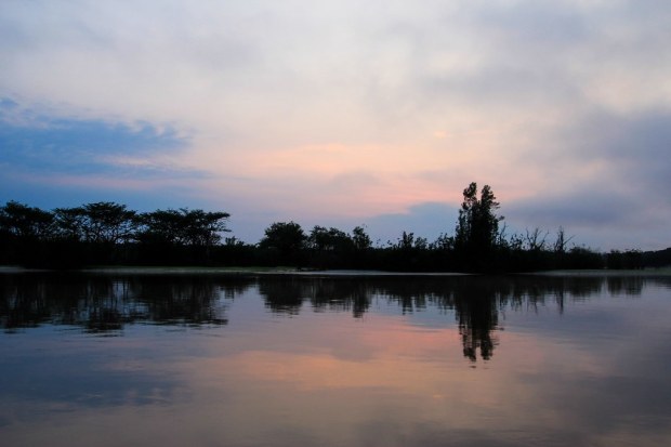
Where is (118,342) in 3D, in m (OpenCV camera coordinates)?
(-3.69, 2.02, 10.31)

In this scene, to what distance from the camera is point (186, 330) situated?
472 inches

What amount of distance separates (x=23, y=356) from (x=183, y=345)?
7.72ft

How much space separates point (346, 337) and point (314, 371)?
131 inches

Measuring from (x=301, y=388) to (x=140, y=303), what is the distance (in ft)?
40.7

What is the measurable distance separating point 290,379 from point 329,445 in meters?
2.55

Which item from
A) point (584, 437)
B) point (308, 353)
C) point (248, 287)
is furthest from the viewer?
point (248, 287)

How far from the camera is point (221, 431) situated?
18.0 feet

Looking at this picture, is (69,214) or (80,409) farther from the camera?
(69,214)

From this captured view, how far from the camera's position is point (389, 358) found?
917cm

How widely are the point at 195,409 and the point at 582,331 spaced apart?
921cm

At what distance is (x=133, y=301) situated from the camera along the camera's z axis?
19.1m

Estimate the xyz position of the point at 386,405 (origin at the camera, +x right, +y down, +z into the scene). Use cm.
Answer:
(54, 192, 641)

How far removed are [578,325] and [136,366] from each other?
991cm

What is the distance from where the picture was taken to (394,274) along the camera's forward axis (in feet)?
171

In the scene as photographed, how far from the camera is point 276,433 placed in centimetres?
544

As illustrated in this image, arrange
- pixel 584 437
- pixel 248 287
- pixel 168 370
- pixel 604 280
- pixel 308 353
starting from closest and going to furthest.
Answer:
pixel 584 437 → pixel 168 370 → pixel 308 353 → pixel 248 287 → pixel 604 280

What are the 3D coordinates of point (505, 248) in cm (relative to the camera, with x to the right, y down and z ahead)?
(1634, 239, 5819)

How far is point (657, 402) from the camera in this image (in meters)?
6.71

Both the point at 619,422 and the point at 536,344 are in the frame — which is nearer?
the point at 619,422

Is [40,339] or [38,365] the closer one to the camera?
[38,365]

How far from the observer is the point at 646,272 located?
64.2 meters

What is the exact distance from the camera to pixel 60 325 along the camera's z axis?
12.7 meters
